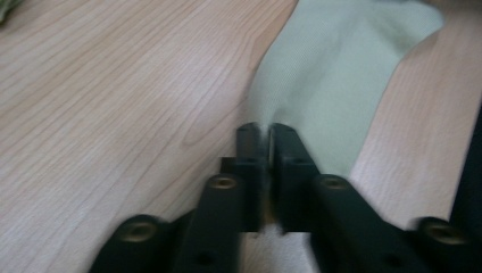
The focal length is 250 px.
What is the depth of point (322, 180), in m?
0.072
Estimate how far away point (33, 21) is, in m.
0.141
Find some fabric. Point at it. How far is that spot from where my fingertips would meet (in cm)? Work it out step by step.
Where the fingertips would meet: pixel (262, 153), depth ≈ 11.4 cm
Fabric: pixel (343, 42), depth ≈ 14.9 cm
Ahead = object depth - fingertip depth = 14.9 - 11.4 = 3.5 cm
Right of the fingertips ≈ 5.3 cm
Down from the fingertips ≈ -6.5 cm
Straight-line distance = sqrt(ahead^2 + right^2 + down^2) = sqrt(3.5^2 + 5.3^2 + (-6.5)^2) = 9.1 cm
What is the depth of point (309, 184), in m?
0.073
